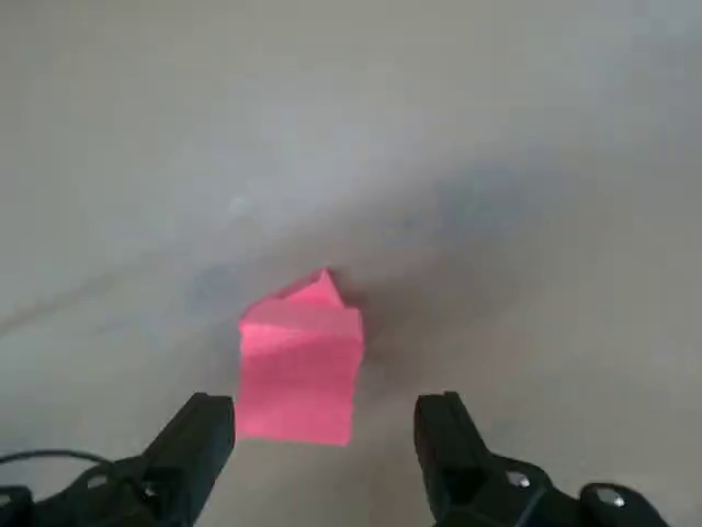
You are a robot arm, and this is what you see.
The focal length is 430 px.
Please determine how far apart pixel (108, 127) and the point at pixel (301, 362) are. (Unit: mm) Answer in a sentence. Measured in 3D, the distance from pixel (108, 127) to the point at pixel (301, 362) is 233 millimetres.
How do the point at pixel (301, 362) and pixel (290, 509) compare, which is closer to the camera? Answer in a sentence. Looking at the point at pixel (301, 362) and pixel (290, 509), the camera sits closer to the point at pixel (301, 362).
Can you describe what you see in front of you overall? I see a plain, pale greyish surface with soft shadows and faint bluish patches of light. A bright pink item that looks like folded paper or cloth lies on it, and the two black fingers of my gripper reach in from the bottom corners. Nothing else seems to be on the surface.
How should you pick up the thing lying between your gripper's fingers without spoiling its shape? Pinch it gently by its sides.
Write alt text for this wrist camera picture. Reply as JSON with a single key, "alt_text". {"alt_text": "A bright pink folded, paper-like item on a plain greyish surface, with two black gripper fingers at the bottom of the view."}
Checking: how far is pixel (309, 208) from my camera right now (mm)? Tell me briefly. The camera sees pixel (309, 208) at a depth of 323 millimetres.
